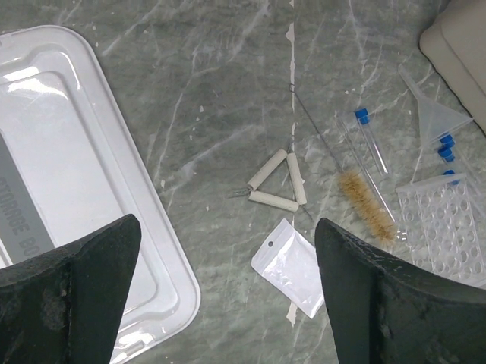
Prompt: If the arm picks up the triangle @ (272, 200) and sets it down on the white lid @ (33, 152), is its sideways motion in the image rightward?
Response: no

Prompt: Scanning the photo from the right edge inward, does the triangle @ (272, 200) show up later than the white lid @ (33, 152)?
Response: no

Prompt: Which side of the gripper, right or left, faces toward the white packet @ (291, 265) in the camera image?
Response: right

